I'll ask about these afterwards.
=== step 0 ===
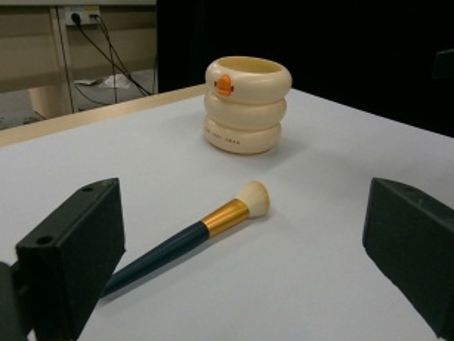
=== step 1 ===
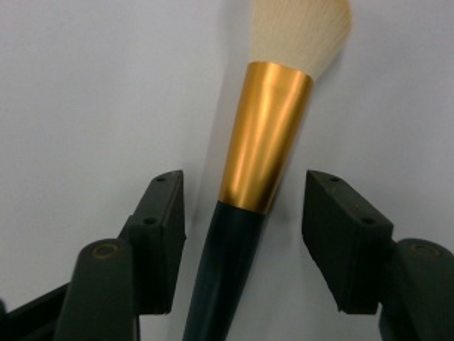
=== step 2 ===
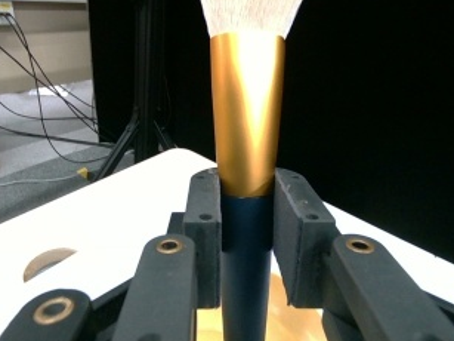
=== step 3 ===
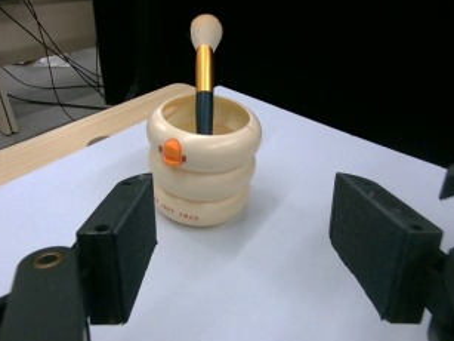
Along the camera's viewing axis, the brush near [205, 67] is 30.7 centimetres out.
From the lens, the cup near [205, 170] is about 25.8 centimetres away.
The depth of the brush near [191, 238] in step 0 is 25.6 centimetres.
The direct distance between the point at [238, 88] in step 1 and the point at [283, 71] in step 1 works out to 2.3 centimetres.
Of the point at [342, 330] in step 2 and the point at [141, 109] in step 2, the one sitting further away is the point at [141, 109] in step 2.
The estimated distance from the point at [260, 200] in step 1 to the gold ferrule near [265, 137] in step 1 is 2.2 centimetres.
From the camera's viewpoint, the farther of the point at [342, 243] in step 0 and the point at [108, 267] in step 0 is the point at [342, 243] in step 0.
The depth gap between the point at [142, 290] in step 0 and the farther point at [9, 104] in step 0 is 186.7 centimetres.
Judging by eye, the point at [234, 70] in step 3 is 112.3 centimetres from the camera.
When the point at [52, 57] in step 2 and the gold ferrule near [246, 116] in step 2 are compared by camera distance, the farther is the point at [52, 57] in step 2.
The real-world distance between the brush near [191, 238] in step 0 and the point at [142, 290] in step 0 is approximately 5.3 centimetres.
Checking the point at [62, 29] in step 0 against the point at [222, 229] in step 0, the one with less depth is the point at [222, 229] in step 0.
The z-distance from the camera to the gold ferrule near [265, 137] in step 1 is 10.8 centimetres.
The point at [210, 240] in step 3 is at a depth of 30.0 centimetres.
